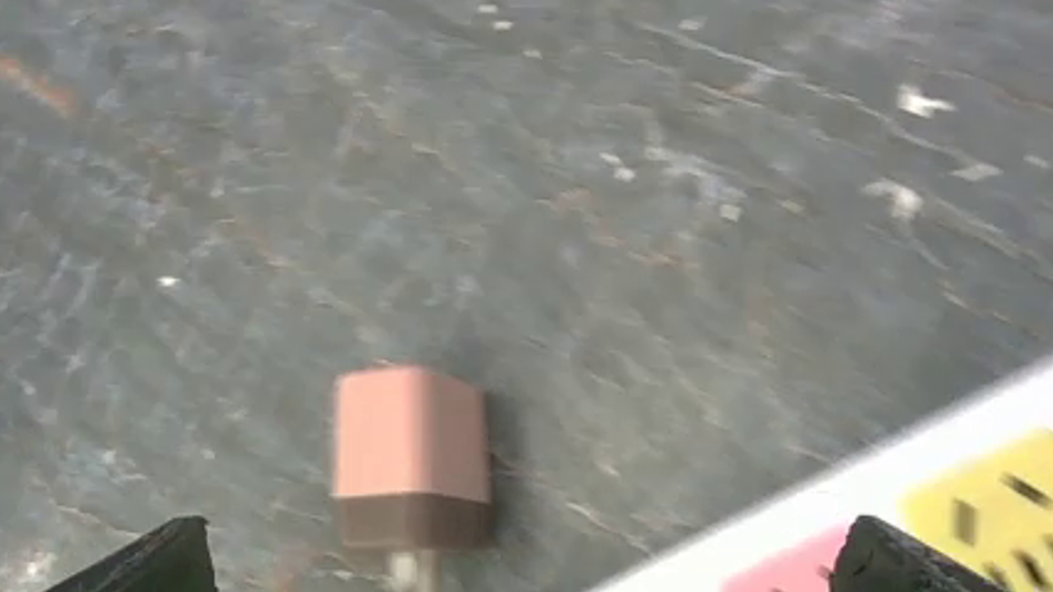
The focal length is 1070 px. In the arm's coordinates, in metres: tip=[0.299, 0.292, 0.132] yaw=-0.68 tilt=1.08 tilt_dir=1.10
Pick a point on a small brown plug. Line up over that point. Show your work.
Small brown plug: pixel (413, 437)
Where the gripper would land: (678, 554)
Offset right in the image ≈ -0.062 m
Offset up in the image ≈ 0.027 m
Image right, in the arm's axes = (cos(yaw), sin(yaw)) = (cos(-0.68), sin(-0.68)) = (0.778, -0.629)
Image up, in the arm's axes = (-sin(yaw), cos(yaw)) = (0.629, 0.778)
Move = offset right × image right + offset up × image up = -0.062 × (0.778, -0.629) + 0.027 × (0.629, 0.778) = (-0.031, 0.060) m
Goal = tip + move = (0.299, 0.292) + (-0.031, 0.060) = (0.268, 0.352) m
Distance to move = √((-0.031)² + 0.060²) = 0.068 m
Lined up before moving (within 0.02 m)? 0.068 ≥ 0.02, so no
